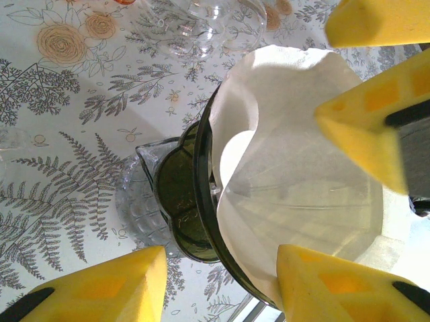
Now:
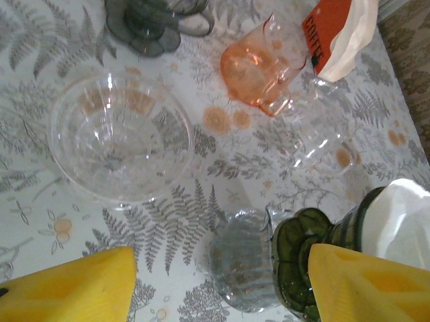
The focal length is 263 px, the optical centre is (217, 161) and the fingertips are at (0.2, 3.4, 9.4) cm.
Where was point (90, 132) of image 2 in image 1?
out of view
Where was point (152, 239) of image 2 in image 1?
[44, 237]
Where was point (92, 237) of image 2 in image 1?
out of view
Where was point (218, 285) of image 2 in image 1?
[158, 237]
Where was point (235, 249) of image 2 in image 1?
[150, 200]
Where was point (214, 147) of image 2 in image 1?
[76, 83]
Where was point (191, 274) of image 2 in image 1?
[116, 245]
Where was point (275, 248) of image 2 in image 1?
[158, 201]
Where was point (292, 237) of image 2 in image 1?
[181, 175]
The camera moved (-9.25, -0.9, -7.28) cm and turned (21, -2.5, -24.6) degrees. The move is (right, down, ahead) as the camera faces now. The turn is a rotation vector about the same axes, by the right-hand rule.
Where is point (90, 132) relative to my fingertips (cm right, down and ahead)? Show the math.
In image 1: out of view, so can't triangulate
Depth by eye ≈ 24.3 cm
Right of the camera = (x - centre x) × depth / focal length = (90 - 217) × 24.3 / 263 = -11.7 cm
Down from the camera = (y - centre y) × depth / focal length = (132 - 161) × 24.3 / 263 = -2.7 cm
Offset = (right, down, depth) - fingertips = (-11.7, -2.7, 24.3) - (0.2, 3.4, 9.4) = (-11.9, -6.1, 14.9) cm
Would closing now pinch that exact spot? no
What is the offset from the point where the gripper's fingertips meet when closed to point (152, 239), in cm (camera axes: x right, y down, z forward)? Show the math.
In image 1: (44, 237)
Lens distortion: small
Corrected for the turn = (44, 237) rotated by (-21, 2.5, 24.6) degrees = (0, 258)
Disparity in x = 0 - 152 = -152 px
Pixels from centre = 0 - 217 = -217 px
Depth = (focal length × move right - pixels from centre × move ahead) / disparity = (263 × (-9.25) - (-217) × (-7.28)) / (-152) = (-2432.75 - 1579.76) / (-152) = -4012.51 / (-152) = 26.4 cm
Right of the camera = (x - centre x) × depth / focal length = (152 - 217) × 26.4 / 263 = -6.5 cm
Down from the camera = (y - centre y) × depth / focal length = (239 - 161) × 26.4 / 263 = 7.8 cm
Offset = (right, down, depth) - fingertips = (-6.5, 7.8, 26.4) - (0.2, 3.4, 9.4) = (-6.7, 4.4, 17.0) cm
Would closing now pinch that exact spot? no
